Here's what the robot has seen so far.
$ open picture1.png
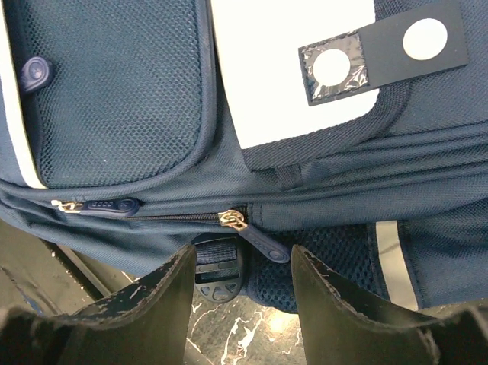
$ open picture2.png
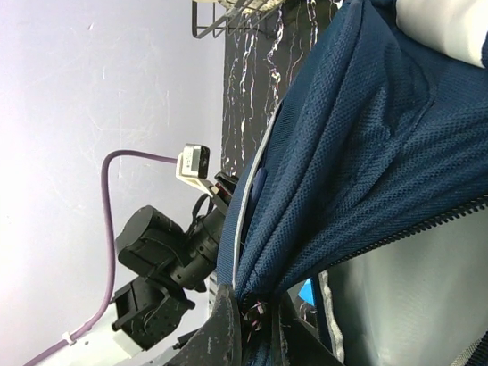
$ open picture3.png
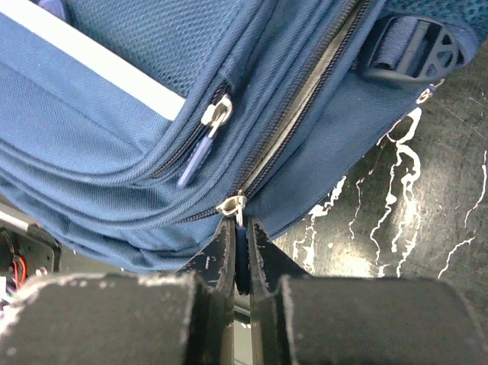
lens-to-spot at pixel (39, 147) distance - 14 cm
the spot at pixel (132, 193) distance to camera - 13 cm
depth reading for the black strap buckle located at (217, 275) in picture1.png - 17 cm
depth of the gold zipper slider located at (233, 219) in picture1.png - 16 cm
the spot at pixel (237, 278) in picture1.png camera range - 17 cm
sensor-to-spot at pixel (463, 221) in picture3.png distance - 21 cm
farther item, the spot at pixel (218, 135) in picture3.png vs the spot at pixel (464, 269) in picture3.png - The spot at pixel (464, 269) in picture3.png
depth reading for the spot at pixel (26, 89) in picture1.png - 15 cm
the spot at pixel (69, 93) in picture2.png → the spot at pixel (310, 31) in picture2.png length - 49 cm
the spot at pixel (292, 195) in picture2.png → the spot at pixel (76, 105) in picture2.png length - 70 cm
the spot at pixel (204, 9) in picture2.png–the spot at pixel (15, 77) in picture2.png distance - 39 cm
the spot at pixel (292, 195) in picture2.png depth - 10 cm
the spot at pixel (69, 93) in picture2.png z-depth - 69 cm
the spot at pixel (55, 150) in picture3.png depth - 13 cm
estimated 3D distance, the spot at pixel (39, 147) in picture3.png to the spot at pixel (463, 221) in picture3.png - 26 cm
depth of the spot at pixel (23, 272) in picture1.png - 32 cm
